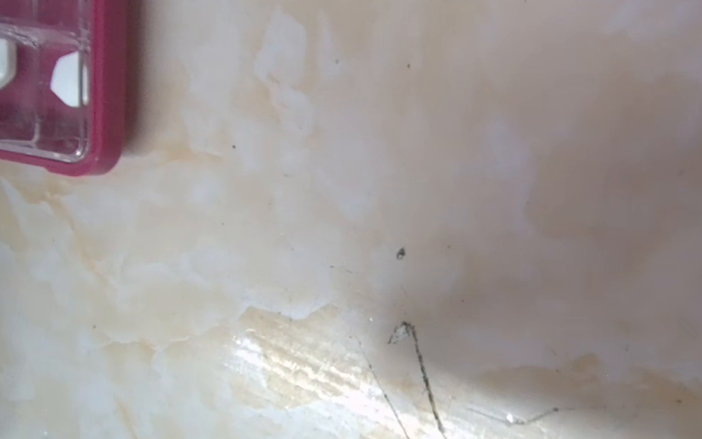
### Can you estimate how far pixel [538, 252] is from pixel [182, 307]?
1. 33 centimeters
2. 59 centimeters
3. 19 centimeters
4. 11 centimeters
4.

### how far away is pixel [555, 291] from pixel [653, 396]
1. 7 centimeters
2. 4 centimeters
2.

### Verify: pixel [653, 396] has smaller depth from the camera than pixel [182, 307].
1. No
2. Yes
2.

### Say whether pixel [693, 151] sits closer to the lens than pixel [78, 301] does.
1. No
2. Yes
2.

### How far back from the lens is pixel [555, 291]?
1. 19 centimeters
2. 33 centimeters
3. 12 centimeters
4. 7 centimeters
3.

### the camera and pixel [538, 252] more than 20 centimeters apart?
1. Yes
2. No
2.

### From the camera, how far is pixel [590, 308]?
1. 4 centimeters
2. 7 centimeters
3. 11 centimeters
3.

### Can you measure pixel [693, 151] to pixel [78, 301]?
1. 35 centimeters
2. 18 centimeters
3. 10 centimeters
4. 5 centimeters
2.

